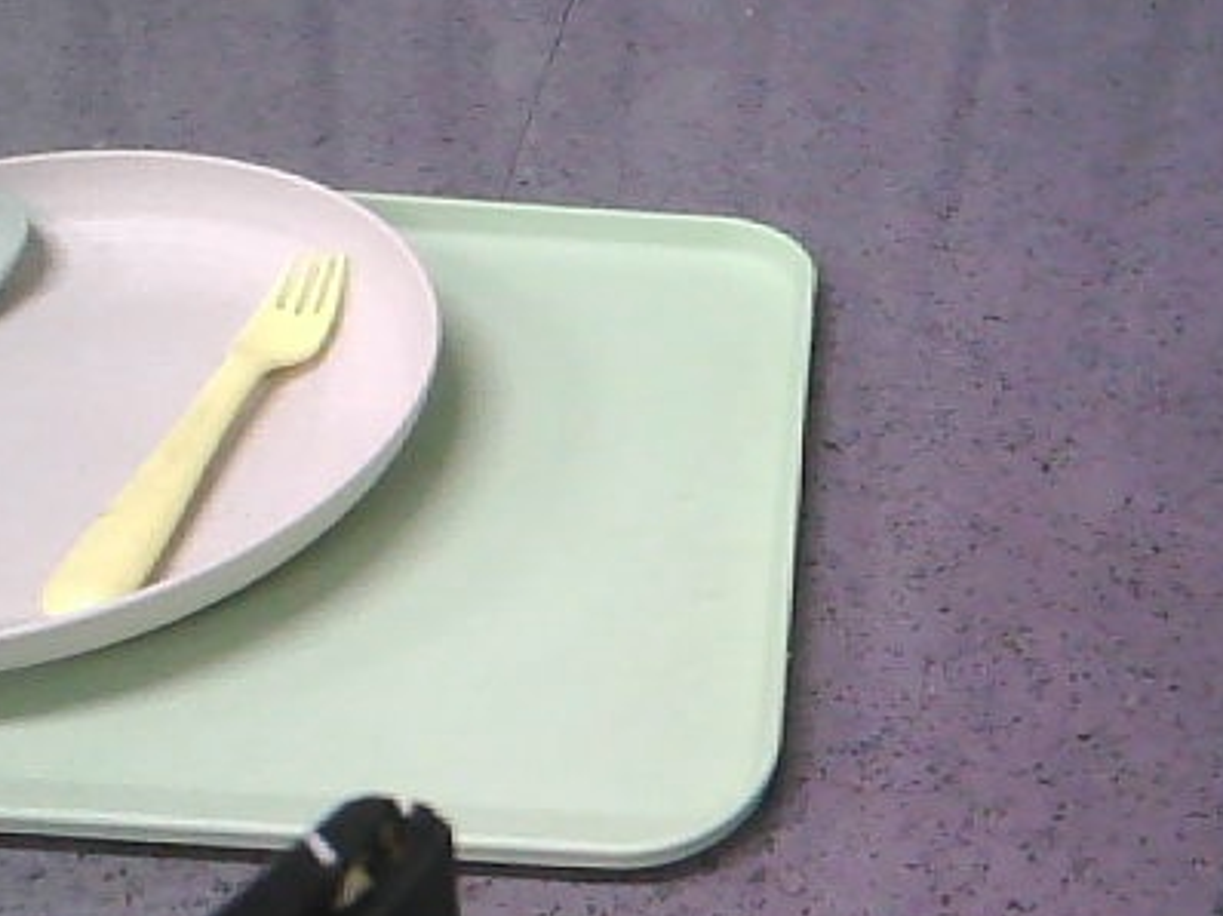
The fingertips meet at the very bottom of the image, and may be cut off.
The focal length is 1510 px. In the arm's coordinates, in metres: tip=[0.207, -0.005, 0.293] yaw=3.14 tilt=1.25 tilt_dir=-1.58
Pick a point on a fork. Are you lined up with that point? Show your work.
Fork: pixel (112, 560)
Spot straight below the gripper: below the picture
Error right in the picture ≈ -0.177 m
Error up in the picture ≈ 0.220 m
Picture right, in the arm's axes = (cos(yaw), sin(yaw)) = (cos(3.14), sin(3.14)) = (-1.000, 0.002)
Picture up, in the arm's axes = (-sin(yaw), cos(yaw)) = (-0.002, -1.000)
Move = error right × picture right + error up × picture up = -0.177 × (-1.000, 0.002) + 0.220 × (-0.002, -1.000) = (0.177, -0.220) m
Target = tip + move = (0.207, -0.005) + (0.177, -0.220) = (0.384, -0.225) m
Distance to move = √(0.177² + (-0.220)²) = 0.282 m
Lined up (within 0.02 m)? 0.282 ≥ 0.02, so no
